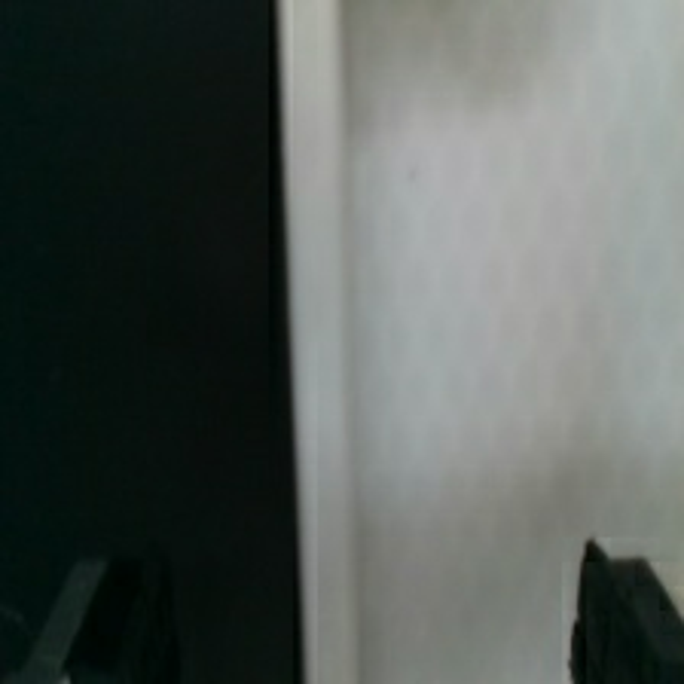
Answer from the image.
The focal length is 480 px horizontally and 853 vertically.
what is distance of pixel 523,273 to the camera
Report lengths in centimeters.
approximately 9.5 centimeters
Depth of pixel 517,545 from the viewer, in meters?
approximately 0.104 meters
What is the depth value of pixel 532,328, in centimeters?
approximately 9.7 centimeters
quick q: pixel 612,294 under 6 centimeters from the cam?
no
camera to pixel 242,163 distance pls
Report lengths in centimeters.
approximately 9.7 centimeters
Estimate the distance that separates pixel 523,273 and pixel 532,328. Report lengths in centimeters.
approximately 0.7 centimeters
